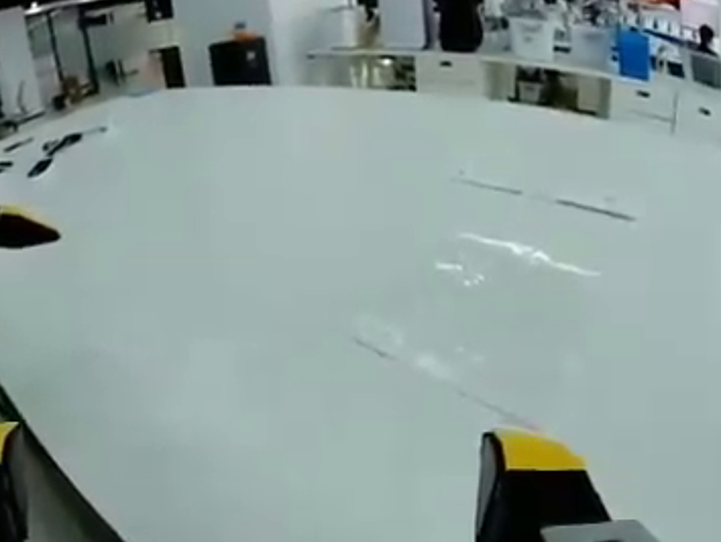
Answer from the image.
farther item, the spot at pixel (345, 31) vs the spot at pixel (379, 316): the spot at pixel (345, 31)
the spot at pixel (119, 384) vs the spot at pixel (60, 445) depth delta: 5.6 centimeters
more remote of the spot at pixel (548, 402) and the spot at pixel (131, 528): the spot at pixel (548, 402)
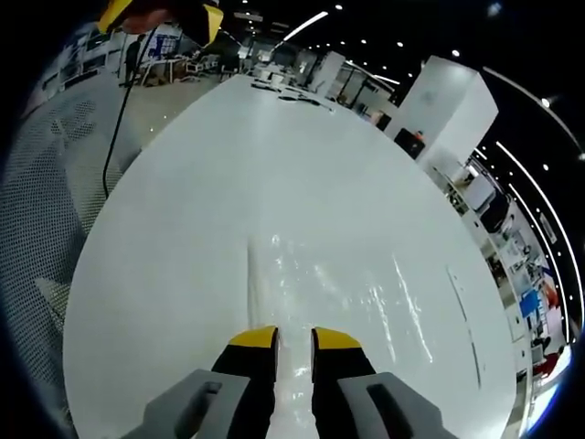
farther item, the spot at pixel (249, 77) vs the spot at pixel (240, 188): the spot at pixel (249, 77)
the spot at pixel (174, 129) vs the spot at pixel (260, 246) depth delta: 8.2 centimeters
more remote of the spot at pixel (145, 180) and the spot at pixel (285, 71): the spot at pixel (285, 71)
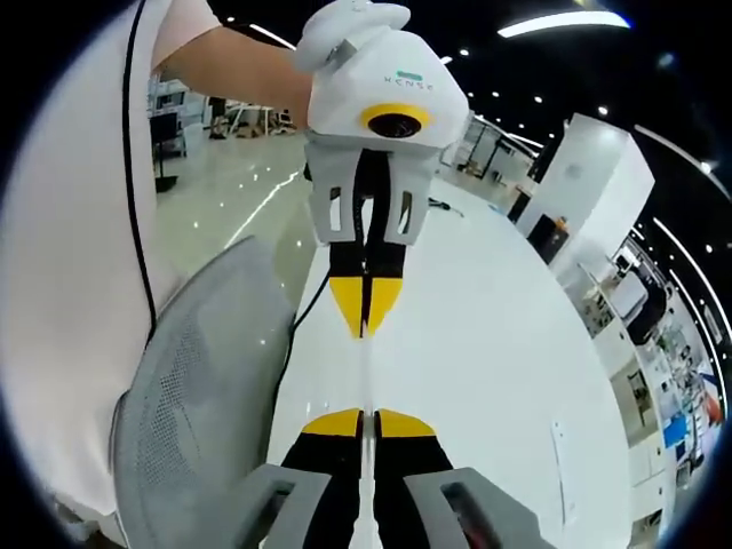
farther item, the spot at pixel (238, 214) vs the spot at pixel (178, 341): the spot at pixel (238, 214)
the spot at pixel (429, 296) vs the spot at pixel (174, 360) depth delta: 37.0 centimeters
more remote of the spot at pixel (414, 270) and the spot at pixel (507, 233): the spot at pixel (507, 233)
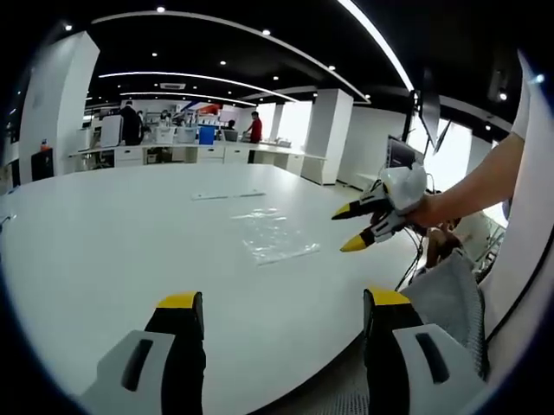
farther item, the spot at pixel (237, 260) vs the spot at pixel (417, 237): the spot at pixel (417, 237)
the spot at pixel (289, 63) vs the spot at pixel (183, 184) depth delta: 256.9 centimeters
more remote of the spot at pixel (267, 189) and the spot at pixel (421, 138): the spot at pixel (421, 138)
